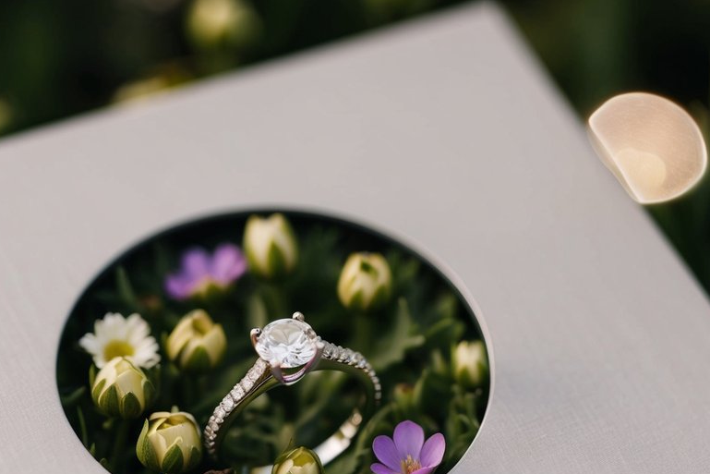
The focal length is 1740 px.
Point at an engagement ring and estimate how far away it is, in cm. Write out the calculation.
Pixel: (288, 369)
Endpoints: (202, 433), (359, 353)
Span in the image = sqrt((359 - 202)^2 + (433 - 353)^2) = 176 px
Actual span ≈ 2.2 cm
Depth = focal length * actual span / span in the image = 1740 * 2.2 / 176 = 21.8 cm
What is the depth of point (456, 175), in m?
0.238
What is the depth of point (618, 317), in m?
0.224
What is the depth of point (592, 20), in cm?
30.8
